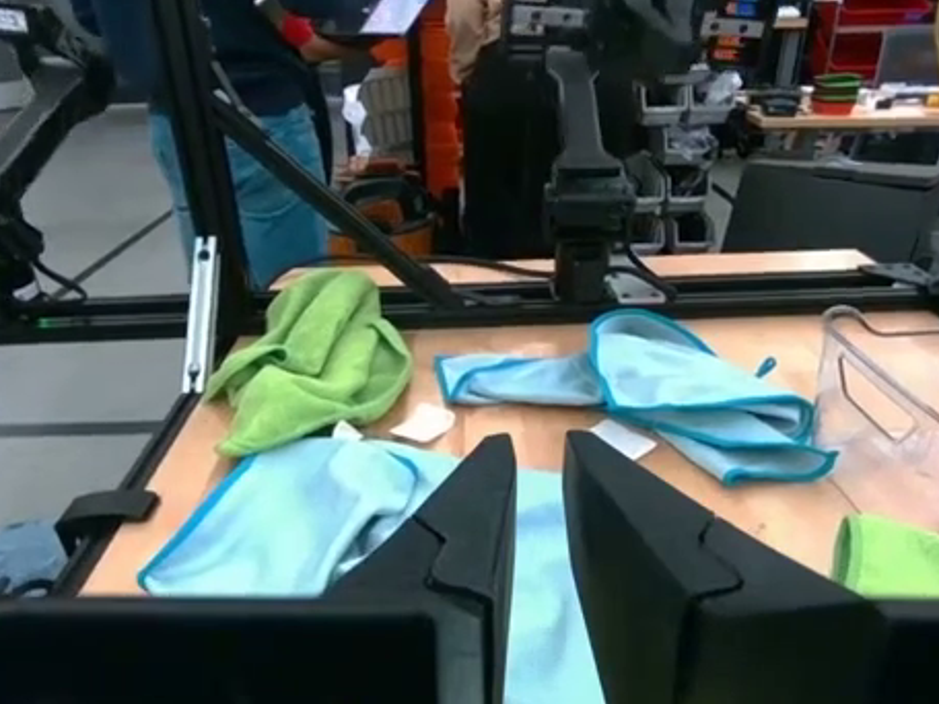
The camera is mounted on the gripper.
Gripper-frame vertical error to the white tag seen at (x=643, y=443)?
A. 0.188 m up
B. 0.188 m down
B
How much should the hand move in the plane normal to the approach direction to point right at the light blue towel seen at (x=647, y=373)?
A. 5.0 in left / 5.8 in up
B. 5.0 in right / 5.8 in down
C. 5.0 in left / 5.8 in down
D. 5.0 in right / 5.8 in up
B
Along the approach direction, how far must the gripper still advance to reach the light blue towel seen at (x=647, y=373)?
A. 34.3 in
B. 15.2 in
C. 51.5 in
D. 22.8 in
B
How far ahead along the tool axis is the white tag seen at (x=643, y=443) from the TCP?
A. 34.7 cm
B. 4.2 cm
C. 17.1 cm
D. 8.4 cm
A
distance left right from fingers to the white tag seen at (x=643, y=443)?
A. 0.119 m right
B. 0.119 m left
A
